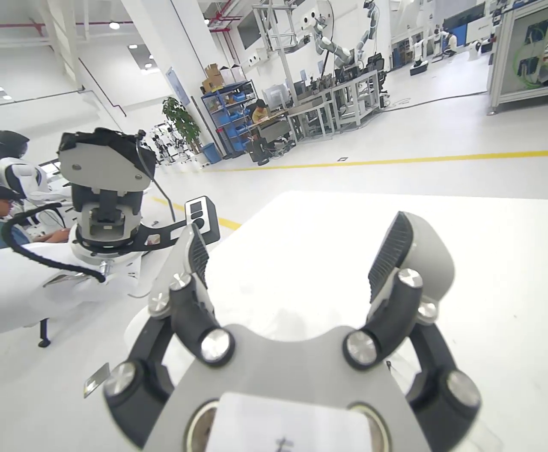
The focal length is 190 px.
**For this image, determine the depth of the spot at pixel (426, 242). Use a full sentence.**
The camera sees the spot at pixel (426, 242) at a depth of 7.8cm.

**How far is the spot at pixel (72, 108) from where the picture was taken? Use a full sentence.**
Along the camera's viewing axis, the spot at pixel (72, 108) is 485.0cm out.

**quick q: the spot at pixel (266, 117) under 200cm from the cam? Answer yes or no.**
No.

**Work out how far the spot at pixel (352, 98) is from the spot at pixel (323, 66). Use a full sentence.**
The distance from the spot at pixel (352, 98) to the spot at pixel (323, 66) is 93.6cm.

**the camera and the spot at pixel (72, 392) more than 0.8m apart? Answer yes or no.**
Yes.

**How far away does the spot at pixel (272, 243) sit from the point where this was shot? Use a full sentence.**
Measured from the camera, the spot at pixel (272, 243) is 49.5cm away.

